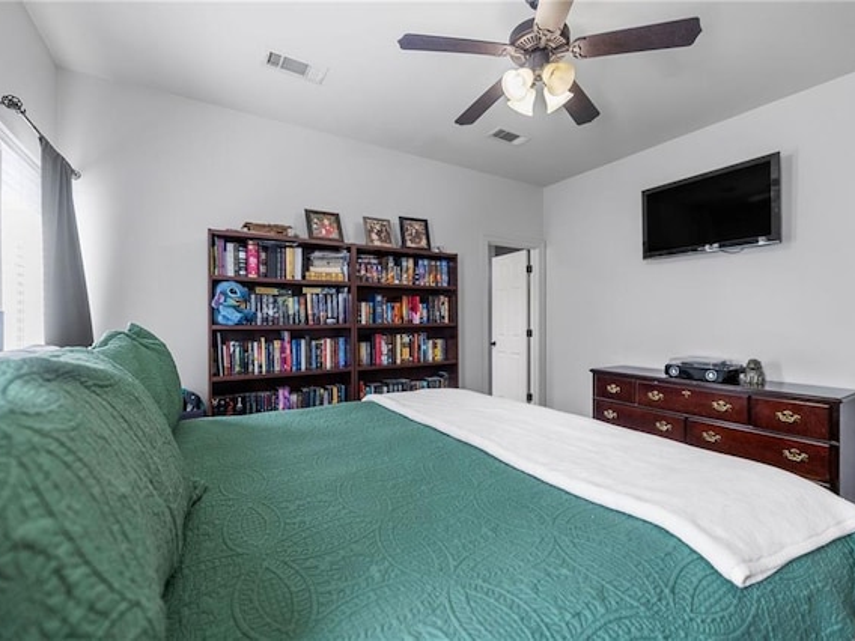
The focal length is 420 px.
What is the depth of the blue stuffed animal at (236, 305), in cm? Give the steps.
Edge pixels: (232, 280), (232, 325)
Actual size ≈ 29.8 cm
Size in pixels = 325 - 280 = 45 px
Depth = focal length * actual size / size in pixels = 420 * 29.8 / 45 = 278.1 cm
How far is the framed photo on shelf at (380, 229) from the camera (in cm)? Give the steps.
Edge pixels: (364, 231), (393, 231)
Actual size ≈ 24.9 cm
Size in pixels = 393 - 364 = 29 px
Depth = focal length * actual size / size in pixels = 420 * 24.9 / 29 = 360.6 cm
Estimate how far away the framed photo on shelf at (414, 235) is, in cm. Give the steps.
Edge pixels: (415, 217), (415, 249)
Actual size ≈ 27.8 cm
Size in pixels = 249 - 217 = 32 px
Depth = focal length * actual size / size in pixels = 420 * 27.8 / 32 = 364.9 cm
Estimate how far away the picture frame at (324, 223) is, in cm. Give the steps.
Edge pixels: (306, 226), (342, 226)
Actual size ≈ 28.0 cm
Size in pixels = 342 - 306 = 36 px
Depth = focal length * actual size / size in pixels = 420 * 28.0 / 36 = 326.7 cm
